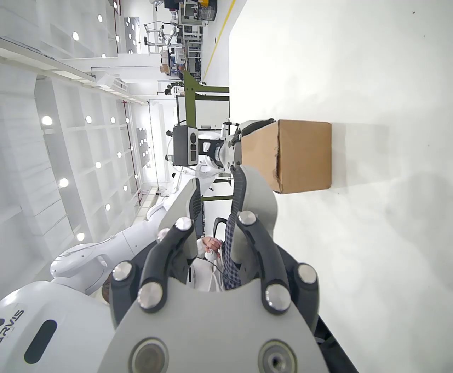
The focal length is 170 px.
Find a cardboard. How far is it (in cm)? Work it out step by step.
Position in the image: (291, 153)
Endpoints: (286, 120), (286, 193)
Size in pixels = 193 − 120 = 73 px
Real size ≈ 8.2 cm
Depth = focal length × real size ÷ size in pixels = 170 × 8.2 ÷ 73 = 19.1 cm
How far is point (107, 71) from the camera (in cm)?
391.4
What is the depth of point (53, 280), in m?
0.38
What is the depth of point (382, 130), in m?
0.14
